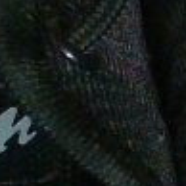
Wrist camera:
Q: Does pixel (83, 2) fall at a range of less than 17cm from the camera? Answer yes or no.
A: Yes.
Q: Looking at this photo, what's the depth of pixel (33, 91)? [centimetres] Just the number.
A: 7.8
Q: From this vantage point, how far off is pixel (45, 115)? [centimetres] Just the number.
A: 7.7
Q: depth from camera for pixel (115, 104)
[centimetres] Just the number.
A: 8.5
Q: How distant is pixel (115, 104) from pixel (45, 115)? [centimetres] Just the number.
A: 1.6
Q: Work out how far pixel (33, 91) is from pixel (83, 2). [centimetres] Just the number.
A: 2.4
